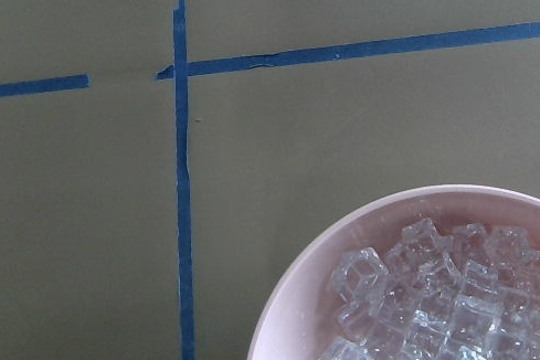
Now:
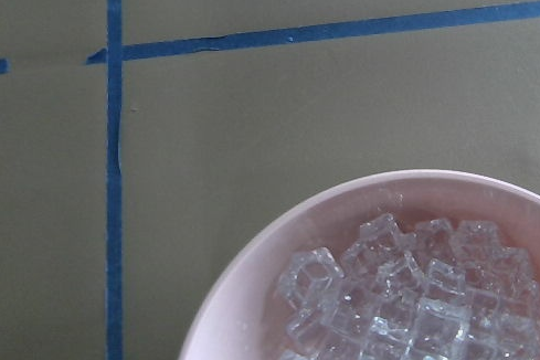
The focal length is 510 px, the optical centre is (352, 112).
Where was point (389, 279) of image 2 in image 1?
[429, 278]
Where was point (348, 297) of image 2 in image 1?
[392, 292]
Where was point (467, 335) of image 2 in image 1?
[499, 328]
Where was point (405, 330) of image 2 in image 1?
[444, 323]
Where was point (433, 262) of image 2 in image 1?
[468, 262]
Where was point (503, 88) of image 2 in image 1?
[535, 101]
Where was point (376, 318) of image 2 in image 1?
[417, 311]
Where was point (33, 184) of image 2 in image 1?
[113, 186]
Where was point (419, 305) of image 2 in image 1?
[455, 301]
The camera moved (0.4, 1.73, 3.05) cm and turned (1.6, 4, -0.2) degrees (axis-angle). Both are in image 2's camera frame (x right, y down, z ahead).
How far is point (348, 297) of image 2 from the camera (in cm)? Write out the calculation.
Same point in image 1: (392, 292)
Lens distortion: small
With the camera's turn undone = (392, 292) rotated by (-1.6, -4, 0.2) degrees = (356, 308)
Disparity in y = 308 - 297 = 11 px
Pixels from centre = 308 - 112 = 196 px
Depth = (focal length * move down - pixels from centre * move ahead) / disparity = (510 * 1.73 - 196 * 3.05) / 11 = (882.3 - 597.8) / 11 = 284.5 / 11 = 25.9 cm
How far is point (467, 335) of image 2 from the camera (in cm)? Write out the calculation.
Same point in image 1: (499, 328)
Lens distortion: small
With the camera's turn undone = (499, 328) rotated by (-1.6, -4, 0.2) degrees = (462, 341)
Disparity in y = 341 - 335 = 6 px, too small to triangulate
Depth ≈ 24.4 cm
